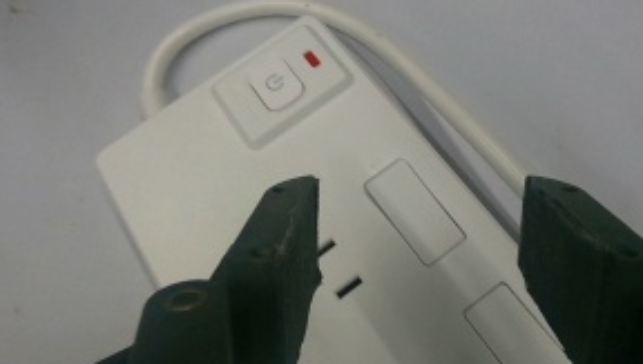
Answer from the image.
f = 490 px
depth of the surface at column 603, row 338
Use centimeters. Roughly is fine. It's about 7 cm away.
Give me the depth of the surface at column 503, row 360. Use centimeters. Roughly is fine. Maybe 11 cm.
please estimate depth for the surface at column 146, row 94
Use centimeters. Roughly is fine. The surface at column 146, row 94 sits about 18 cm away.
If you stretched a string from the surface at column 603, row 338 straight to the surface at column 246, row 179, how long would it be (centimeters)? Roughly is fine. That's roughly 10 cm.
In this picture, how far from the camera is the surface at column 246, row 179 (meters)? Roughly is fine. Maybe 0.14 m.
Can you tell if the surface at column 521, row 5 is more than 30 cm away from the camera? No
